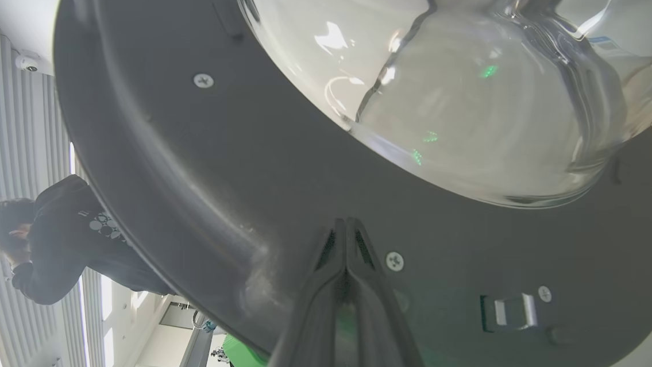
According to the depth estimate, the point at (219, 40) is 13 centimeters from the camera.
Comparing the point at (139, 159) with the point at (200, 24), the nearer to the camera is the point at (139, 159).
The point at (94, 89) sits 11 centimeters from the camera.
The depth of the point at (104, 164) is 10 centimeters.
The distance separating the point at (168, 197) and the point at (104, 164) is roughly 3 centimeters.
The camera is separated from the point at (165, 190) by 10 centimeters.
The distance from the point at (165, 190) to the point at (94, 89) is 5 centimeters.
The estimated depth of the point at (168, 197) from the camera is 10 centimeters.
